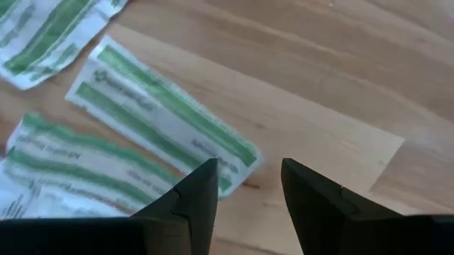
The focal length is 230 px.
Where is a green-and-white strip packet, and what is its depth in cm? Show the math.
Pixel: (137, 102)
Opposite edges: (84, 65), (244, 179)
Span in the image = √((244 - 84)² + (179 - 65)²) = 196 px
Actual span ≈ 9.2 cm
Distance from the camera = focal length · actual span / span in the image = 230 · 9.2 / 196 = 10.8 cm
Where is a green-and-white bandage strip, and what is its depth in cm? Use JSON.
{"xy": [69, 161], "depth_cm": 11.5}
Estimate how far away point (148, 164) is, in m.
0.117
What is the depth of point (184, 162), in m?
0.116
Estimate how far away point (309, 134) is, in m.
0.111
